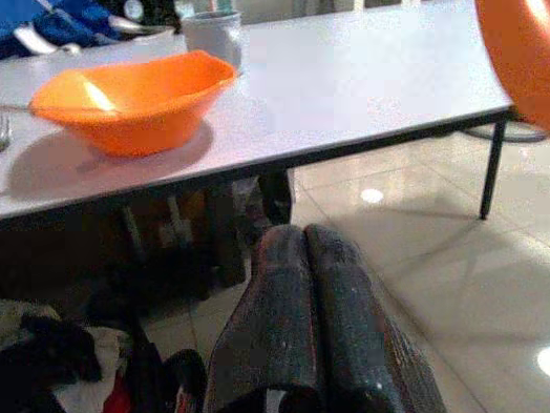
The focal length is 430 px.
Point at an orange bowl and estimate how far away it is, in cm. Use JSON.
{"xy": [90, 98], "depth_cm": 42.2}
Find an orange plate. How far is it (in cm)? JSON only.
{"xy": [541, 8], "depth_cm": 20.4}
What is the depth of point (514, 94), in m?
0.20
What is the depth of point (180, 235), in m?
1.24
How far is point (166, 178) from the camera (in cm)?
33.1
